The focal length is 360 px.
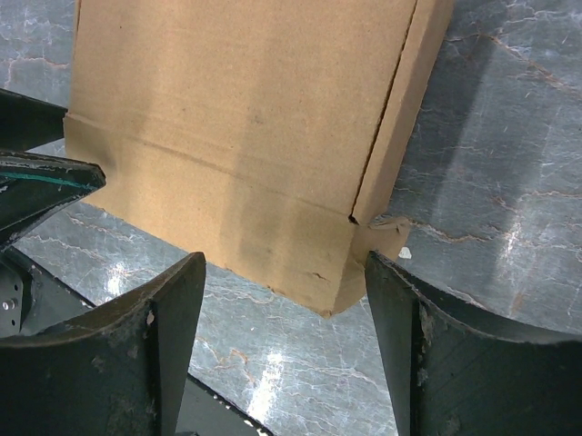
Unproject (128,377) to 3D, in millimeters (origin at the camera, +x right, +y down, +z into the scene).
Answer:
(-35, 35, 77)

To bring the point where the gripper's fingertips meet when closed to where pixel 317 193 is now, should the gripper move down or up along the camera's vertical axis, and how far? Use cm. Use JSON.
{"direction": "up", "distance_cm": 2.8}

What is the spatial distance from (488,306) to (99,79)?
8.87 inches

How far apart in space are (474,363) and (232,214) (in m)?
0.117

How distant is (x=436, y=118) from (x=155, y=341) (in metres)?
0.149

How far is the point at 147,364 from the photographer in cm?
8.8

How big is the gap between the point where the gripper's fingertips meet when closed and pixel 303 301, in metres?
0.021

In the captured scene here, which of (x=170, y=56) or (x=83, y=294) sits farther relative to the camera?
(x=83, y=294)

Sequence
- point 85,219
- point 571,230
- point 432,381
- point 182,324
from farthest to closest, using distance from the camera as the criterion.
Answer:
point 85,219
point 571,230
point 182,324
point 432,381

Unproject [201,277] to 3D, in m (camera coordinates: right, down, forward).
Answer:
(-0.035, 0.024, 0.142)

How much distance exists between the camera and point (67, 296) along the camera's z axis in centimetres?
31.5

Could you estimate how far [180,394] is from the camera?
0.375 feet

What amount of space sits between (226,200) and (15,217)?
0.331ft

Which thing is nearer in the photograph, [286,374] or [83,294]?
[286,374]

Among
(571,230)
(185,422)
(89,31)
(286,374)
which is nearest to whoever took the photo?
(571,230)

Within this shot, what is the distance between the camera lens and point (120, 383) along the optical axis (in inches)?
2.90

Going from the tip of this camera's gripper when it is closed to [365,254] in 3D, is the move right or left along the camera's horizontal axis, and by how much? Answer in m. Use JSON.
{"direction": "right", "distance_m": 0.034}

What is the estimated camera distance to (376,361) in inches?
7.67

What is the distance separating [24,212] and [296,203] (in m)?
0.130

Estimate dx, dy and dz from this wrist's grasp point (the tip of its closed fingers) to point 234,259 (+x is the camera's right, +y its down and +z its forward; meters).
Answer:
(-0.024, 0.001, 0.019)

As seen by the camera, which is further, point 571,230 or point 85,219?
point 85,219

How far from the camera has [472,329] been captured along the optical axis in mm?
72

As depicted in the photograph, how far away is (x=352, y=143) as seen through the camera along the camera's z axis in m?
0.130

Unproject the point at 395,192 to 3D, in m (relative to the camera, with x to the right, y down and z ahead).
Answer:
(0.053, -0.013, 0.178)

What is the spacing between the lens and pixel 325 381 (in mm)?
211

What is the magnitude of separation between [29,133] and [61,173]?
0.067 metres

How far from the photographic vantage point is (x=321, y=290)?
0.492ft
